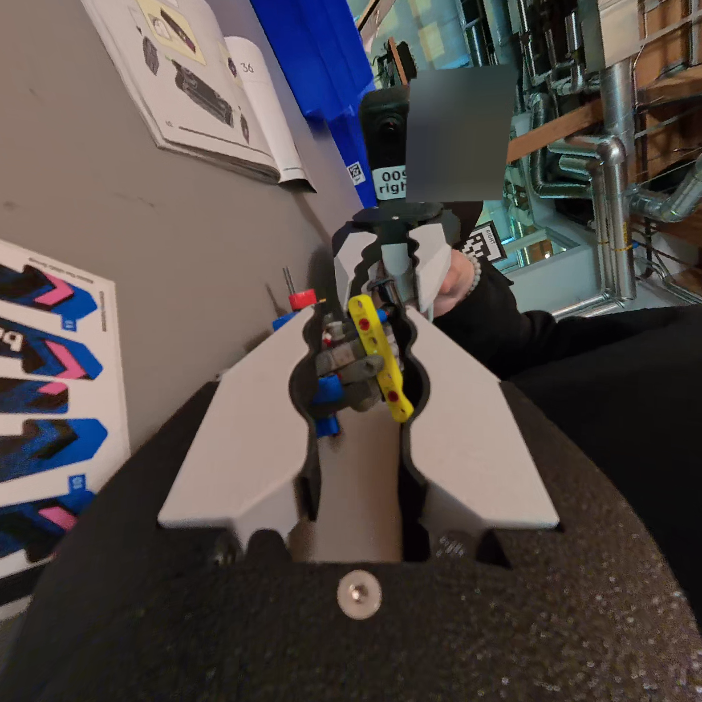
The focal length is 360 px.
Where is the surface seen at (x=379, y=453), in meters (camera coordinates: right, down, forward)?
(0.024, 0.081, 0.287)

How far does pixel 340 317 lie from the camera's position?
0.298m

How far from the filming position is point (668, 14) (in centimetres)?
293.6

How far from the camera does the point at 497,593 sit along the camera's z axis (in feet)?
0.164

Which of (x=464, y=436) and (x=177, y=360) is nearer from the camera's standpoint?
(x=464, y=436)

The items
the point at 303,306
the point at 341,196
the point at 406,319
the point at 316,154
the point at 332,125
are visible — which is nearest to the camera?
the point at 406,319

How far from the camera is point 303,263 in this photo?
27.7 cm

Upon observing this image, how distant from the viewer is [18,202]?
94mm

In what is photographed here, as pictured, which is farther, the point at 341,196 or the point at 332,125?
the point at 332,125

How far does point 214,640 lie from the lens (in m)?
0.047

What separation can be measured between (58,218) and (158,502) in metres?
0.088

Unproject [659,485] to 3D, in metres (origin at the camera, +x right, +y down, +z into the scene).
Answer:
(0.195, 0.084, 0.220)

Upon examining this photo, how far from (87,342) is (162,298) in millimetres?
35

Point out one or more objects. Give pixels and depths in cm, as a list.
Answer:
- blue bin [295, 13]: 41.8 cm
- yellow beam [374, 346]: 14.9 cm
- open instruction booklet [193, 73]: 18.9 cm
- grey table [143, 244]: 12.9 cm
- sticker sheet [4, 383]: 7.8 cm

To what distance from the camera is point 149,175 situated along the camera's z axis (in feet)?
0.477

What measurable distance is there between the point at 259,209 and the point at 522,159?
19.260ft

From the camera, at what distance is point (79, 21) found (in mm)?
139

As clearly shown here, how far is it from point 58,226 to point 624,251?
4268mm
